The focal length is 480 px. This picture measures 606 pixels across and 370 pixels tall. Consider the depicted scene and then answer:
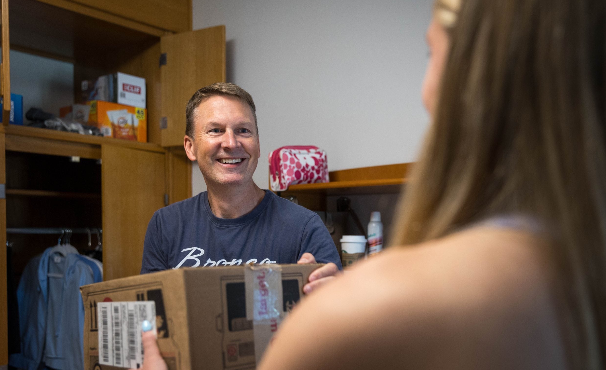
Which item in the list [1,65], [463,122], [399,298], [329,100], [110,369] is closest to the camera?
[399,298]

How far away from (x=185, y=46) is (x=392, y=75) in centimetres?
136

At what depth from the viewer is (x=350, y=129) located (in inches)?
96.1

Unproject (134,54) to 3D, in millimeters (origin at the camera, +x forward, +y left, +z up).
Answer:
(3238, 1134, 880)

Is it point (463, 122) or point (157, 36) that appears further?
point (157, 36)

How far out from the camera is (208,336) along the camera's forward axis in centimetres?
69

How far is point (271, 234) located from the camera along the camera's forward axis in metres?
1.39

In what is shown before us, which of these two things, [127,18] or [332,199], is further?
[127,18]

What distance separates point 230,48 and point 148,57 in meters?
0.57

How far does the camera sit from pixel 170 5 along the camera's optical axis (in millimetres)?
3055

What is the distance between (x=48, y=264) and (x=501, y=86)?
2.83 metres

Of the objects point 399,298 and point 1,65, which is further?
point 1,65

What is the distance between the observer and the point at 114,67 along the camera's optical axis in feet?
11.2

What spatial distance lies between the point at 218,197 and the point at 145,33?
191 cm

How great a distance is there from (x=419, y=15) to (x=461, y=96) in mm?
1975

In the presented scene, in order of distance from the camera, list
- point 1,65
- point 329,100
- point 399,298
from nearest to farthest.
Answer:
point 399,298
point 1,65
point 329,100

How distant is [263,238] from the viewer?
1.39 m

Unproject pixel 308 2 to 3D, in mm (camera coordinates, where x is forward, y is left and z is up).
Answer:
(2661, -28, 1011)

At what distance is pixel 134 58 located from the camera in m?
3.24

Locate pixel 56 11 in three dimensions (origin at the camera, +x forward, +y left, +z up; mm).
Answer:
(2644, 1356, 957)

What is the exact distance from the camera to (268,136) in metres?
2.82

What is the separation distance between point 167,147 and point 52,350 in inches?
51.3

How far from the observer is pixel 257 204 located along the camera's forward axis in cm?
150
